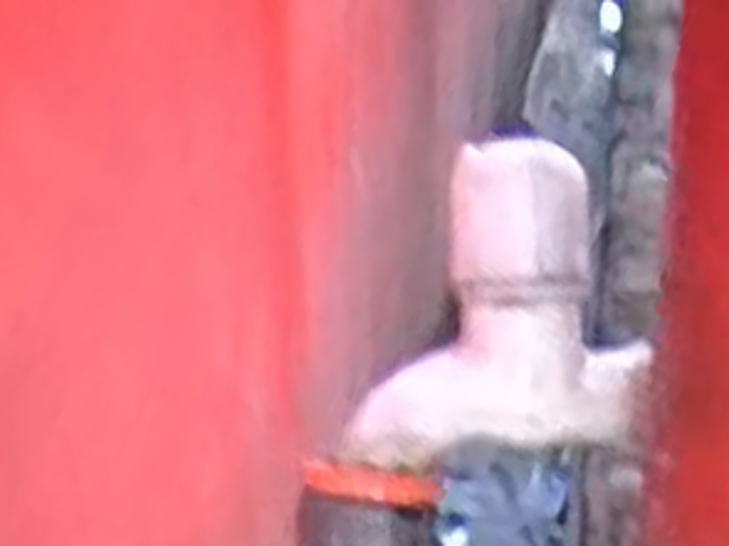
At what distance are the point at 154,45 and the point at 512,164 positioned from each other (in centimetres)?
59.9

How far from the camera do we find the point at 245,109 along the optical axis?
116.9 centimetres

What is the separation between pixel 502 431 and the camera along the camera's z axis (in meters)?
0.374

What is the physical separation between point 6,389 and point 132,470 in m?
0.214

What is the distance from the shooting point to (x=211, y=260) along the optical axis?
1095 mm

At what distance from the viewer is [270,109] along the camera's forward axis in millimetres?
1232

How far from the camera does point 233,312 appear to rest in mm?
1145

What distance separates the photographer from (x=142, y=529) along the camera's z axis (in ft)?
3.159

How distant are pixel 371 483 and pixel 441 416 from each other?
22mm

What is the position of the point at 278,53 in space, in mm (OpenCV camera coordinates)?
(-59, -152, 1244)

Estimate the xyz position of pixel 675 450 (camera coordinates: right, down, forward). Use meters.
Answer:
(0.059, 0.033, 0.329)

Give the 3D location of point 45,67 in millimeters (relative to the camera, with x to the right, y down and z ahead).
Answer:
(-137, -88, 776)

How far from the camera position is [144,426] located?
964 millimetres

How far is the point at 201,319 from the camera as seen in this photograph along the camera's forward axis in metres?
1.078

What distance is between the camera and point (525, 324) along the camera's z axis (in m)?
0.376
